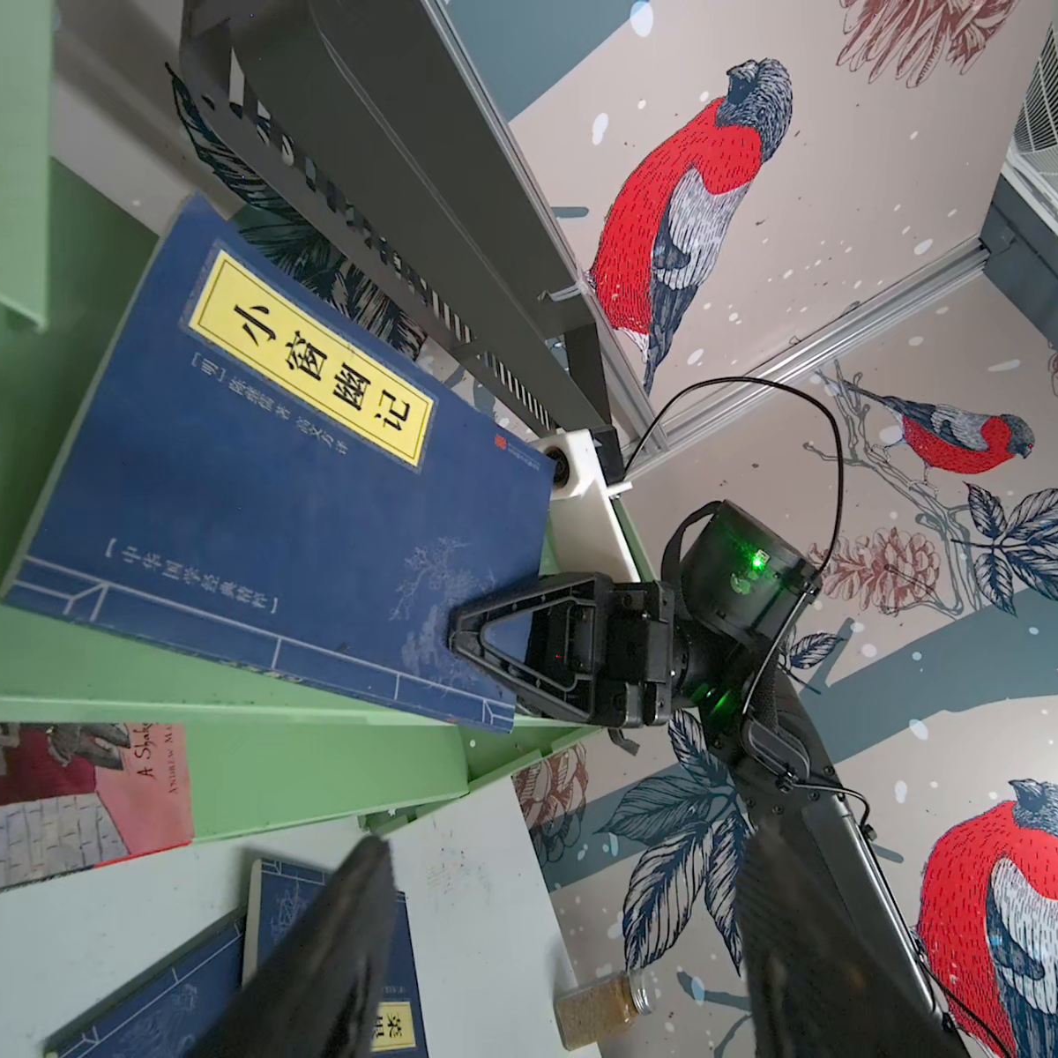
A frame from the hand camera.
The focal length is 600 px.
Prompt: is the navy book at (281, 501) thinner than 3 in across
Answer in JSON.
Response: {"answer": false}

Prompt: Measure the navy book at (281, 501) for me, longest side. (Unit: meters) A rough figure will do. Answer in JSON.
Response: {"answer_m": 0.18}

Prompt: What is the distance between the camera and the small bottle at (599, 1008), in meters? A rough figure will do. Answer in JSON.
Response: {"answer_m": 0.71}

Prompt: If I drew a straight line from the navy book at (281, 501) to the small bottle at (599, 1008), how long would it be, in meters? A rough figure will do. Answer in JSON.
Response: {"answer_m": 0.77}

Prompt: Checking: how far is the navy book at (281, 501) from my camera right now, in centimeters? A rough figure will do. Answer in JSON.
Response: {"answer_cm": 20}

